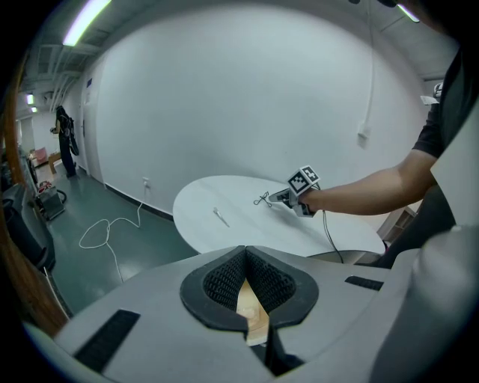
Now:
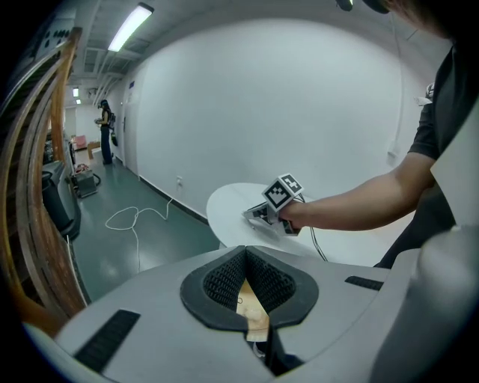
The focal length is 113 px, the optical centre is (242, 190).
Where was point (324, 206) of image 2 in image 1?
moved
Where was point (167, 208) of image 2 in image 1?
[138, 214]
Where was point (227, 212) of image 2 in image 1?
[196, 211]
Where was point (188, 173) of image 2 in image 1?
[155, 172]
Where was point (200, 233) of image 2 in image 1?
[175, 235]
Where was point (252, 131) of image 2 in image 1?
[218, 119]
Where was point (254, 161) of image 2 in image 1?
[222, 151]
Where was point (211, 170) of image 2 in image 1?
[178, 166]
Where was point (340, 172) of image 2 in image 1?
[311, 156]
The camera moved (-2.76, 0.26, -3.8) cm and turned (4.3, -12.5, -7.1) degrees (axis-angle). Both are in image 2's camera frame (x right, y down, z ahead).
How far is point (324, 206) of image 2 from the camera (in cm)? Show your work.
Same point in image 1: it moved, so can't triangulate
Depth by eye ≈ 23.2 cm
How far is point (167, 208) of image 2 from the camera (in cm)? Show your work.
Same point in image 1: (138, 214)
Lens distortion: too large to triangulate
Depth by eye ≈ 133.1 cm
